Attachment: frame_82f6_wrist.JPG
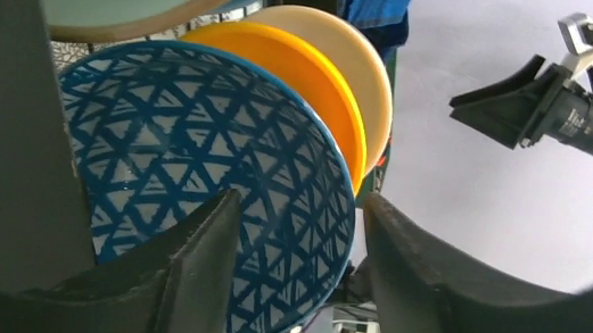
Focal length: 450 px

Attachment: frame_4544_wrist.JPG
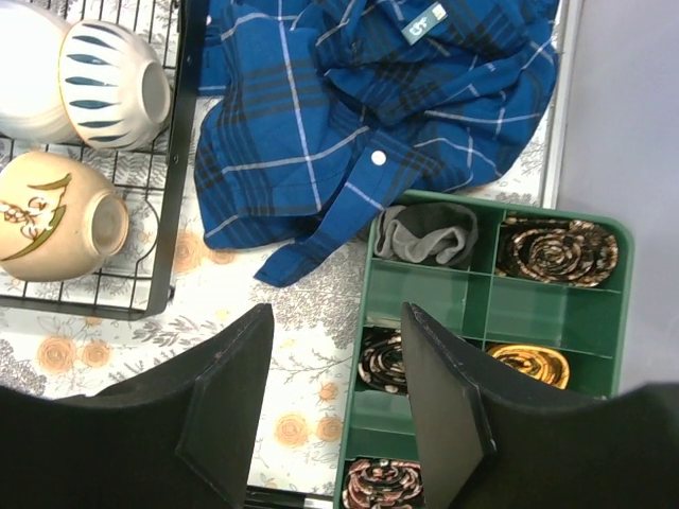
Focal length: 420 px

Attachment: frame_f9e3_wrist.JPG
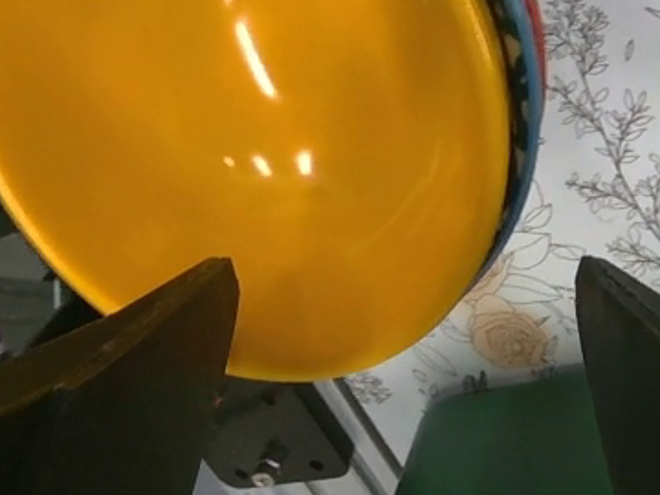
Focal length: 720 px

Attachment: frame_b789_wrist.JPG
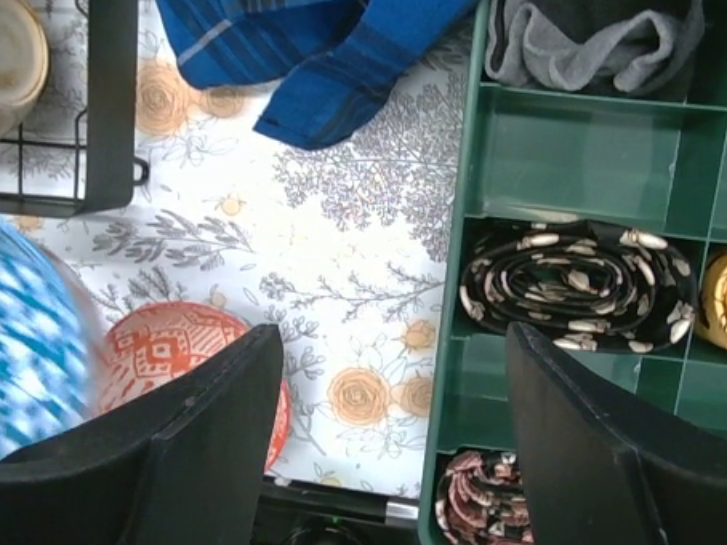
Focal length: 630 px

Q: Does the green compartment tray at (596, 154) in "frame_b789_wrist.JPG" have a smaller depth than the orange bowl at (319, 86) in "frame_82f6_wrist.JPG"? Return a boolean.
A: False
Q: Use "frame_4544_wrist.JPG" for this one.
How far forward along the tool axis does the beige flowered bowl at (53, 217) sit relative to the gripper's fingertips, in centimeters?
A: 15.1 cm.
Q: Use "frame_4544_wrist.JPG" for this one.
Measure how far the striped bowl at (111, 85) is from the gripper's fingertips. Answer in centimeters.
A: 30.7 cm.
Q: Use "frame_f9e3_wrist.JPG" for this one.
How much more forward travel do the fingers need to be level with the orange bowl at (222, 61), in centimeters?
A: 4.1 cm.
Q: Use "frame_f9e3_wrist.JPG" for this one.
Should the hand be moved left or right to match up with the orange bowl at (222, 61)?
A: Left.
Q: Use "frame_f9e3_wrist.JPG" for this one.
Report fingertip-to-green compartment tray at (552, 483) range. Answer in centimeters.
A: 10.6 cm.
